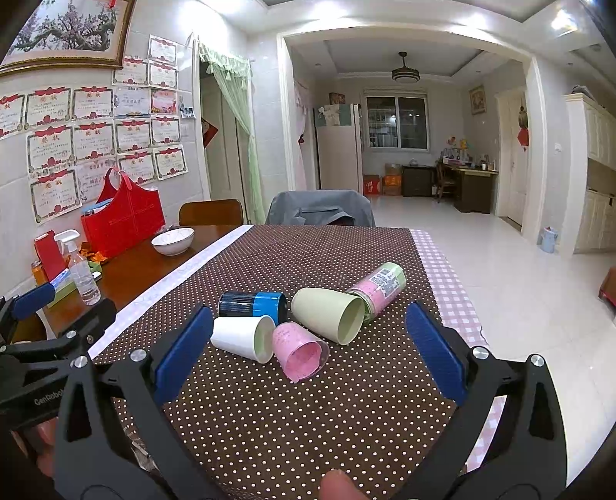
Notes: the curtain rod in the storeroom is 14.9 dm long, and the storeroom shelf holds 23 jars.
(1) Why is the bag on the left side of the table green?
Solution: The bag on the left side of the table is red, not green.
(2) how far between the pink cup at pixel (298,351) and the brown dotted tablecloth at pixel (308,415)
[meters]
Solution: 0.1 meters
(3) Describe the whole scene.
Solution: A robotic gripper is held over a covered table in a home, with a group of containers lying on their sides in front of it. Rows of certificates hang on the wall to the left. Beyond a wide opening is another room with a window, a refrigerator and a desk.
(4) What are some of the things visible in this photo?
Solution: There is a table with a cloth, several cups and containers lying on it, a bowl, a spray bottle, a red bag, certificates on the wall and a refrigerator.
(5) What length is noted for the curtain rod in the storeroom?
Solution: 14.9 dm
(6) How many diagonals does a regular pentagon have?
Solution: Five diagonals
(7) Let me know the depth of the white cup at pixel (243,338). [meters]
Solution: 0.3 meters
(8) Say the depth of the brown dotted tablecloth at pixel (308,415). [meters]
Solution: 0.2 meters
